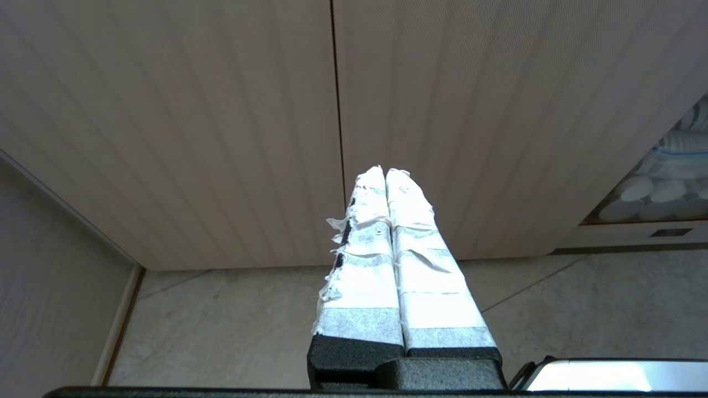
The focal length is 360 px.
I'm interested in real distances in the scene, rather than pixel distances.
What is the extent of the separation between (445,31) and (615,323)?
73.0 cm

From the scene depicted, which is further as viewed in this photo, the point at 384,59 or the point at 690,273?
the point at 690,273

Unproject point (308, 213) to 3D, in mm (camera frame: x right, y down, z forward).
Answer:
(-75, 15, 592)

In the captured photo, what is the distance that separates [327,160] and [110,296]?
57.5 cm

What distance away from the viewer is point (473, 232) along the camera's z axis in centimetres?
67.4

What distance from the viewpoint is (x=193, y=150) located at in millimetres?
456

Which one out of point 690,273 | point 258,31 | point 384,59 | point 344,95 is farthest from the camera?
point 690,273

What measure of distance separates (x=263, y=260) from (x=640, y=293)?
808 mm

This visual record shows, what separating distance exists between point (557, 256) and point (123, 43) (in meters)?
0.89

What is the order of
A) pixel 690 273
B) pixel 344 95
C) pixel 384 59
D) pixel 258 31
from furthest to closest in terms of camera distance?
1. pixel 690 273
2. pixel 344 95
3. pixel 384 59
4. pixel 258 31

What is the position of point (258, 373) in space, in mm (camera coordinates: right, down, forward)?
(-187, 329, 697)

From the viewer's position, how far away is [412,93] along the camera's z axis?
0.39m

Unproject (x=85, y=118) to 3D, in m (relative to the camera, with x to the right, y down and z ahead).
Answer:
(-0.309, -0.099, 0.409)

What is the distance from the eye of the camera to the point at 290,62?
355mm

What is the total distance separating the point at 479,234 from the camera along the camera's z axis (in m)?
0.68

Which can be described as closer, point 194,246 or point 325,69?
point 325,69

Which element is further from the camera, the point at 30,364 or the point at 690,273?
the point at 690,273

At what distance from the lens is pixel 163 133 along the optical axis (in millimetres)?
431

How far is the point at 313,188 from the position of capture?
53.3cm

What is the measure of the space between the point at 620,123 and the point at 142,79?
0.56m

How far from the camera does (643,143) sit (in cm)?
47.8

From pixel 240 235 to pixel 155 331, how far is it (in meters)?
0.31

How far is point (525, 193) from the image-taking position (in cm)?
56.9
